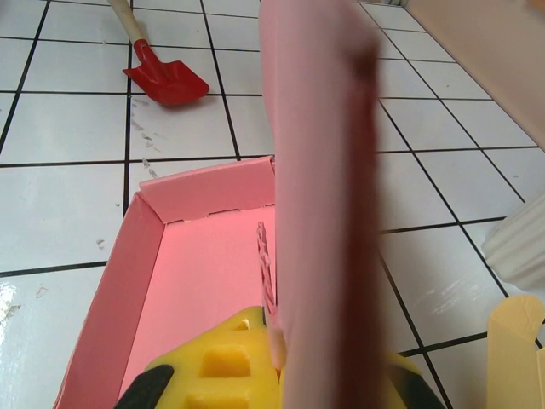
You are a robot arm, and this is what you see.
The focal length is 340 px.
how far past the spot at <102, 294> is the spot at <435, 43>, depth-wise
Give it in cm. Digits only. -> 39.5
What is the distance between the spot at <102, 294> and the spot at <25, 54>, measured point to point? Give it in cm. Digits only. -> 32.3
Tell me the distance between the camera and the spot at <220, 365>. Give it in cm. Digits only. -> 7.1
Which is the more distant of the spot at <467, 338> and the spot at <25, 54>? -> spot at <25, 54>
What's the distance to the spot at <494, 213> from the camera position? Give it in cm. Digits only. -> 34.1
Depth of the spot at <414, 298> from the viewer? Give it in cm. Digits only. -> 26.4
